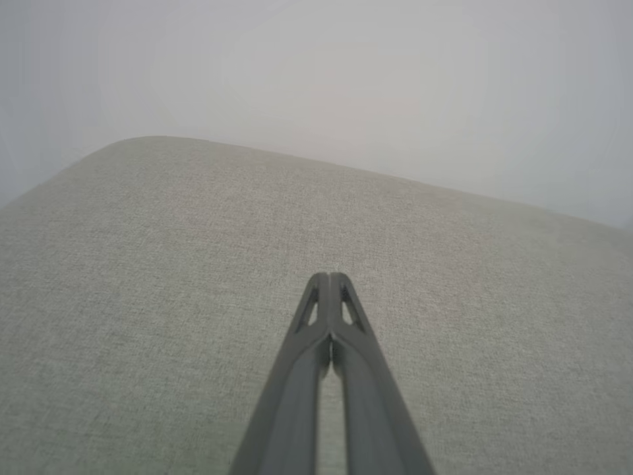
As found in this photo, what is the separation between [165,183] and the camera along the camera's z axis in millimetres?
346

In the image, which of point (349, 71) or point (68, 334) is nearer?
point (68, 334)

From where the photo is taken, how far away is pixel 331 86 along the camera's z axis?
58.6 cm

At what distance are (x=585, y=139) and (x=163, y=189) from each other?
0.761 metres

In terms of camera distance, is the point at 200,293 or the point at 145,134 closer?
the point at 200,293

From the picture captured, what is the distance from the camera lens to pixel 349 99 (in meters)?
0.596

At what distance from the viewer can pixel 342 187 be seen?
0.392 m

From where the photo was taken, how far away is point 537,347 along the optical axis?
23.5 cm

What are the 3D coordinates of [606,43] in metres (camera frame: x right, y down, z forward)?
(0.498, -0.334, 0.503)

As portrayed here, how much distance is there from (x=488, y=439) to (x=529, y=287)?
154 mm

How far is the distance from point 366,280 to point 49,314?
21.3 centimetres

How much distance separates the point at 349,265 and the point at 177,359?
142 mm

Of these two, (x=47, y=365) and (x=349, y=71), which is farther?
(x=349, y=71)

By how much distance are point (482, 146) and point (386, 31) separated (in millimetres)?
290

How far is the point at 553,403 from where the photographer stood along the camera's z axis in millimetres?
206

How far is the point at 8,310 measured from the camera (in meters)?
0.201

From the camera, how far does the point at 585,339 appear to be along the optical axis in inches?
9.73

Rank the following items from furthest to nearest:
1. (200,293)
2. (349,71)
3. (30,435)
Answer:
(349,71) > (200,293) > (30,435)

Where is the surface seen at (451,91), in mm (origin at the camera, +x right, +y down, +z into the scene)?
(246, -268, 575)

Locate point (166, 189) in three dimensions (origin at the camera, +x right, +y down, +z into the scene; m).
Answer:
(-0.153, -0.049, 0.337)

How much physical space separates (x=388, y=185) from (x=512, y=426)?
0.934 feet

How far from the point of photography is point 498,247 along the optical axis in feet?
1.078

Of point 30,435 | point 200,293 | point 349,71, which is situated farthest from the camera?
point 349,71
